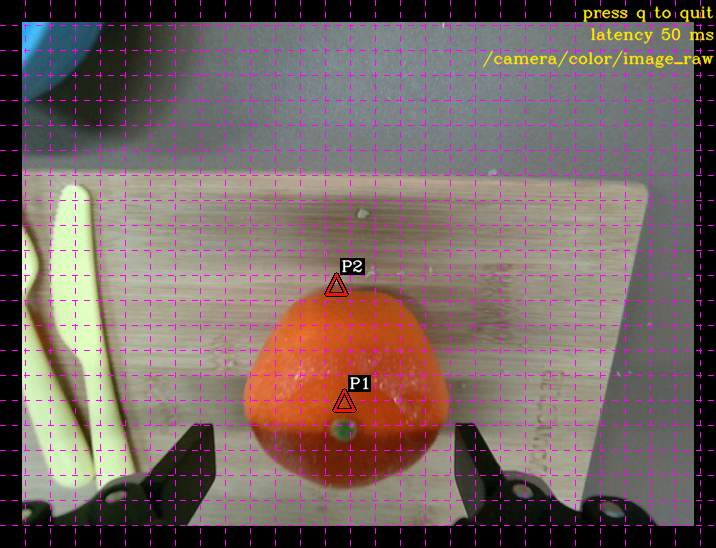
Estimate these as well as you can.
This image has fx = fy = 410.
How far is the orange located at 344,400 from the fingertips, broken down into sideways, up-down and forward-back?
5 millimetres right, 27 millimetres up, 33 millimetres back.
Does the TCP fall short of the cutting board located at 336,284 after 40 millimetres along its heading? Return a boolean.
False
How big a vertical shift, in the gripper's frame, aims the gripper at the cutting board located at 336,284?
58 millimetres up.
